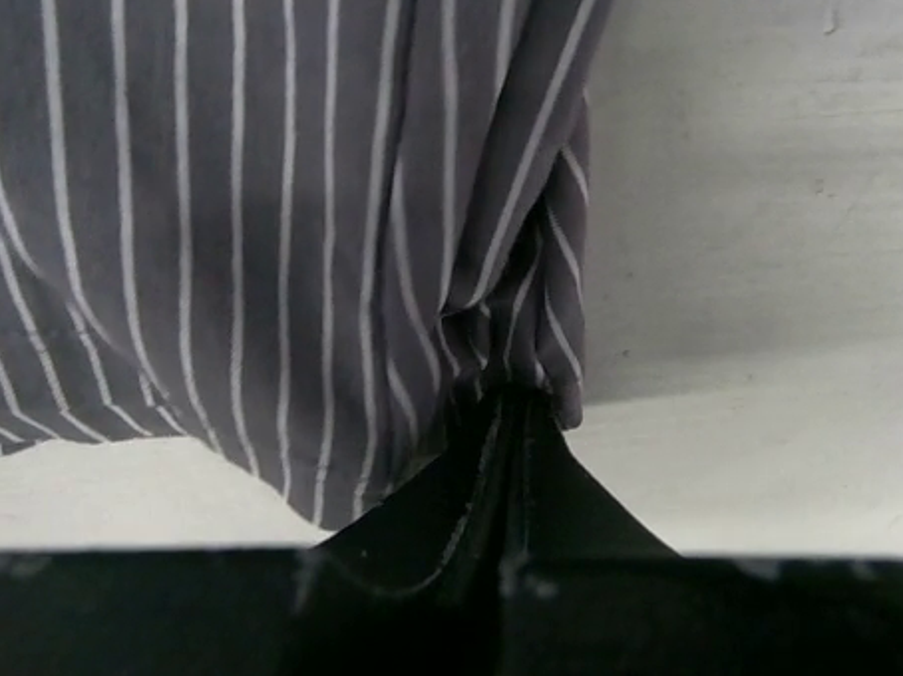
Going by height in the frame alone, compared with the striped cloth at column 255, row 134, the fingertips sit lower.
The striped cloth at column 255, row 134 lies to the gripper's left.
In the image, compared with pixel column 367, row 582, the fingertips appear higher.
